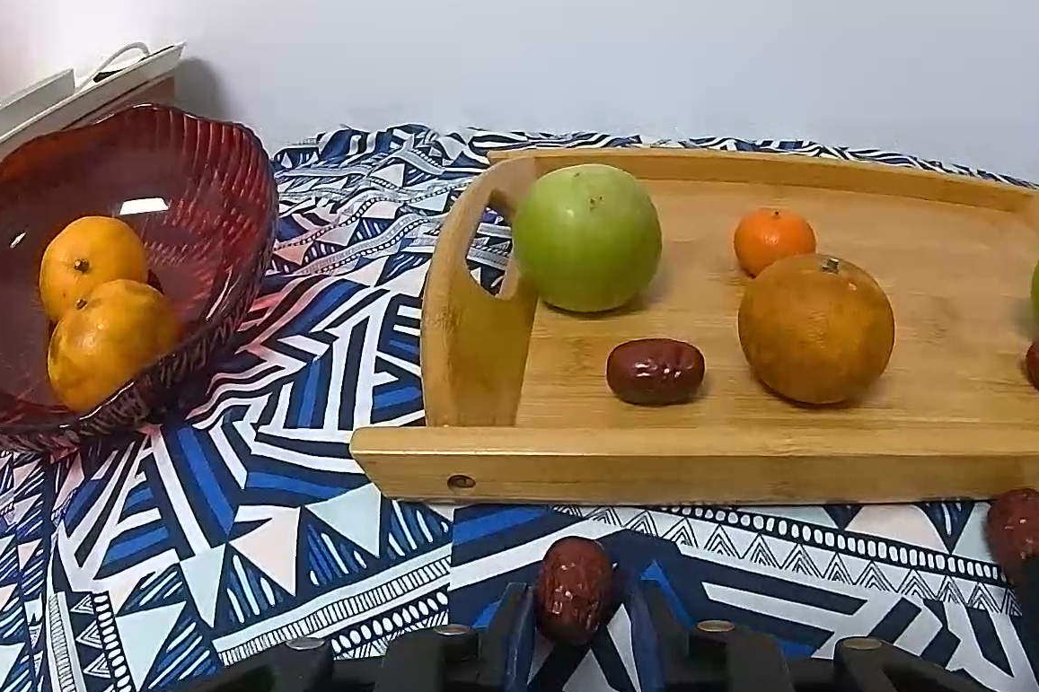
The side of the image the red date must move toward to reach the wooden tray at pixel <770, 467> is the right.
Toward the wooden tray at pixel <770, 467>, the red date must move in the image in this vertical direction: up.
